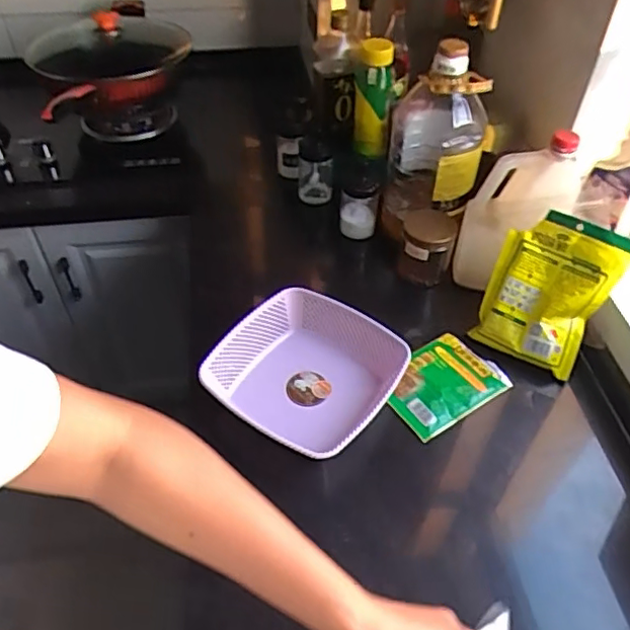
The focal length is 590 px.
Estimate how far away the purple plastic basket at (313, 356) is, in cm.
81.3
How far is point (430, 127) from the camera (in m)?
0.865
